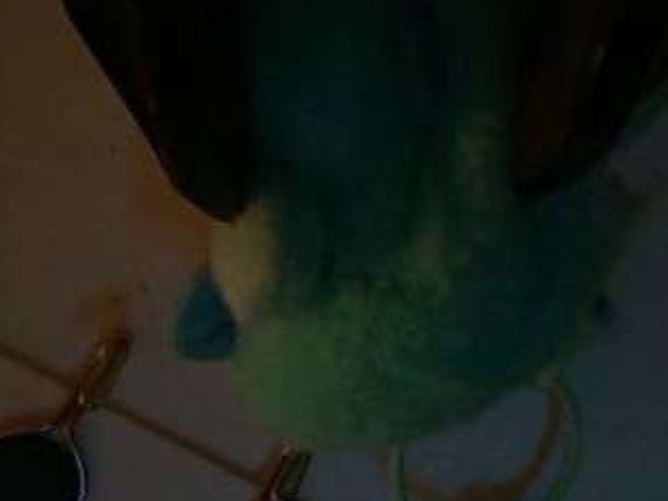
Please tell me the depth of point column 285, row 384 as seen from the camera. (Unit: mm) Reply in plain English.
Approximately 104 millimeters.
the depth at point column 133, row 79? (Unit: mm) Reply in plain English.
Depth: 76 millimeters.
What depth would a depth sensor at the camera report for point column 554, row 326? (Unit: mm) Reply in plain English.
108 millimeters from the camera.
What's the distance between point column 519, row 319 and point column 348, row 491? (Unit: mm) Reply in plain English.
72 millimeters or so.
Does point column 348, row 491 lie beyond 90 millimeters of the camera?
yep
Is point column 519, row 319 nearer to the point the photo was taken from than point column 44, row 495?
yep
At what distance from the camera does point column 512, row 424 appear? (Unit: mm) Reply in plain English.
Around 165 millimeters.
